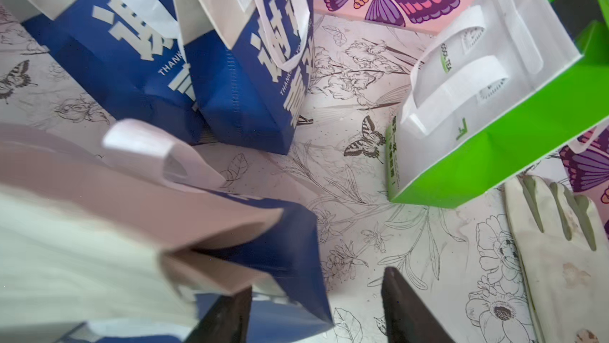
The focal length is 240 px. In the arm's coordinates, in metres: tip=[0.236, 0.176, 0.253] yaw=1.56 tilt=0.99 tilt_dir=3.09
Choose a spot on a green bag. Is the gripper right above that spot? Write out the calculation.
Green bag: at (523, 132)
Where the gripper would land: (305, 291)
Gap right in the picture ≈ 0.184 m
Gap up in the picture ≈ 0.113 m
Picture right, in the arm's axes = (cos(yaw), sin(yaw)) = (cos(1.56), sin(1.56)) = (0.011, 1.000)
Picture up, in the arm's axes = (-sin(yaw), cos(yaw)) = (-1.000, 0.011)
Move = gap right * picture right + gap up * picture up = 0.184 * (0.011, 1.000) + 0.113 * (-1.000, 0.011) = (-0.111, 0.185) m
Target = tip + move = (0.236, 0.176) + (-0.111, 0.185) = (0.125, 0.361) m
Distance to move = sqrt((-0.111)^2 + 0.185^2) = 0.216 m
Lined up (within 0.02 m)? 0.216 >= 0.02, so no
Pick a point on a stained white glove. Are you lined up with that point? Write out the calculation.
Stained white glove: at (587, 329)
Where the gripper would land: (305, 291)
Gap right in the picture ≈ 0.363 m
Gap up in the picture ≈ -0.035 m
Picture right, in the arm's axes = (cos(yaw), sin(yaw)) = (cos(1.56), sin(1.56)) = (0.011, 1.000)
Picture up, in the arm's axes = (-sin(yaw), cos(yaw)) = (-1.000, 0.011)
Move = gap right * picture right + gap up * picture up = 0.363 * (0.011, 1.000) + (-0.035) * (-1.000, 0.011) = (0.039, 0.363) m
Target = tip + move = (0.236, 0.176) + (0.039, 0.363) = (0.275, 0.539) m
Distance to move = sqrt(0.039^2 + 0.363^2) = 0.365 m
Lined up (within 0.02 m)? 0.365 >= 0.02, so no
